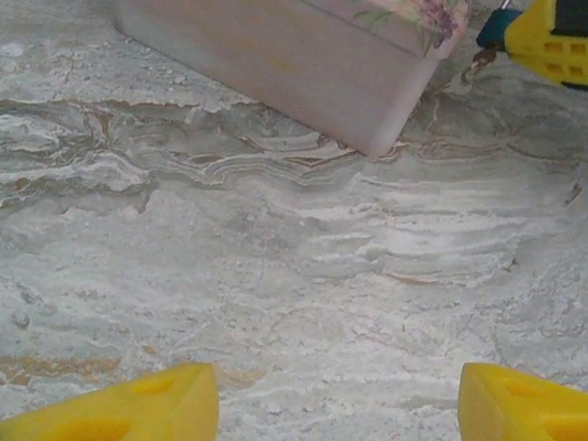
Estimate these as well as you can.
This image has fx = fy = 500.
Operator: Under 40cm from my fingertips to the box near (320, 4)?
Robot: Yes
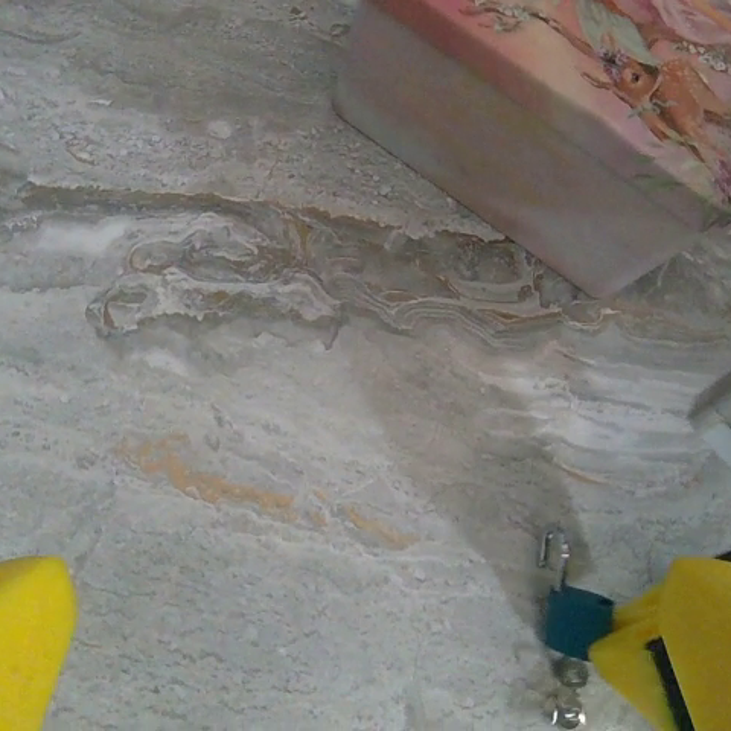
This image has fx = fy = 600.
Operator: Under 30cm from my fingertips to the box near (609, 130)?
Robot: Yes
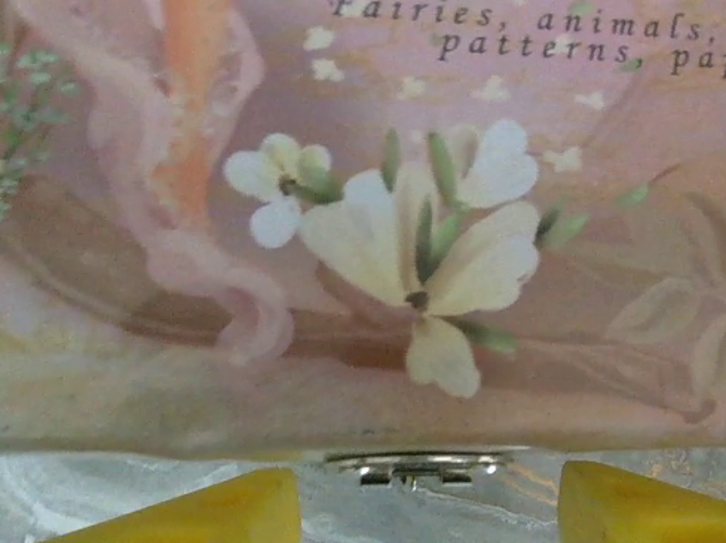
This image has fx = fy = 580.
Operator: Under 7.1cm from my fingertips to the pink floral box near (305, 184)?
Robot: Yes
